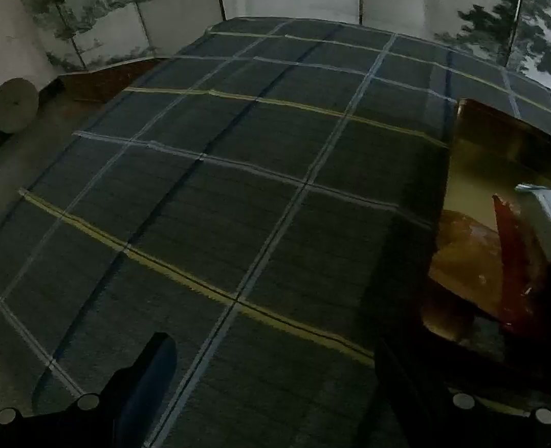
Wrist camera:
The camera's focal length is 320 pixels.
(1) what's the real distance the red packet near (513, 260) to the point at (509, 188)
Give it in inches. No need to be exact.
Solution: The distance is about 5 inches.
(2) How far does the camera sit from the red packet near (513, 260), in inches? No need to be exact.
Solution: It's 6 inches away.
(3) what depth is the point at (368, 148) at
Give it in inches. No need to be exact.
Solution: The point at (368, 148) sits about 11 inches away.
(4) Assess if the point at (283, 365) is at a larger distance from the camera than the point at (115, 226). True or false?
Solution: false
